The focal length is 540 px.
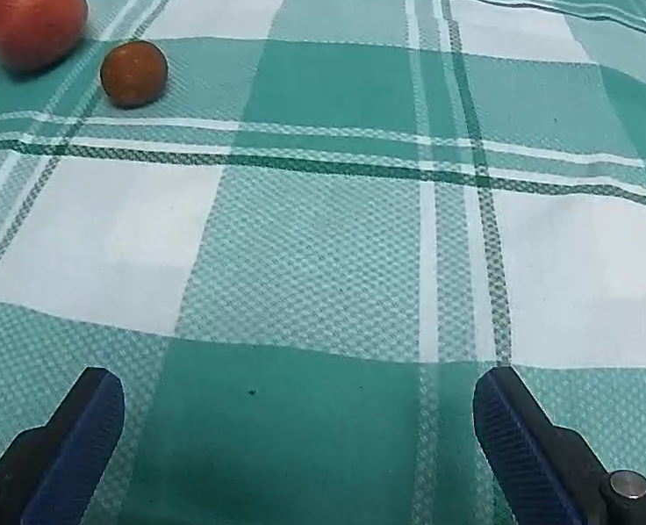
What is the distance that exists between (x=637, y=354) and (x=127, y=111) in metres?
0.228

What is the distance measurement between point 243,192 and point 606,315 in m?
0.135

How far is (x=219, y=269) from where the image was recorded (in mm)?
173

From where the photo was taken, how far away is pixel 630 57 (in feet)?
0.880

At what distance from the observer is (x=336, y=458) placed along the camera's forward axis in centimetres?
13.5

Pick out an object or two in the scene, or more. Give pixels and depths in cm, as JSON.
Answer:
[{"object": "apple", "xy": [31, 11], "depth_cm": 21.6}]

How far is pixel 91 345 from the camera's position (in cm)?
15.4

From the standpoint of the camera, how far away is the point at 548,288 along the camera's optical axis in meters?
0.168

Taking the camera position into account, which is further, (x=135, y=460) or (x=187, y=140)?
(x=187, y=140)

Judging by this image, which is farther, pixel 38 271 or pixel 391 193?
pixel 391 193

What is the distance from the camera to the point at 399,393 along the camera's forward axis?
0.481 ft

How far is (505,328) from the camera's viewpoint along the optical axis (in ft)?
0.523

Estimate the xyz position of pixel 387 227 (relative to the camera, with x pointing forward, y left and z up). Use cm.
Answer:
(18.5, -2.2, 1.2)

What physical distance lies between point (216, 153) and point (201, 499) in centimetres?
13.3

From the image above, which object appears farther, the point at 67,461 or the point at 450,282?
the point at 450,282

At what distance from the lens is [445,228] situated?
0.185 meters

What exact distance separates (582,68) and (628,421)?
0.197m

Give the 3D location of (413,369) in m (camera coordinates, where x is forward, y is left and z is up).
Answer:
(0.152, -0.026, -0.031)
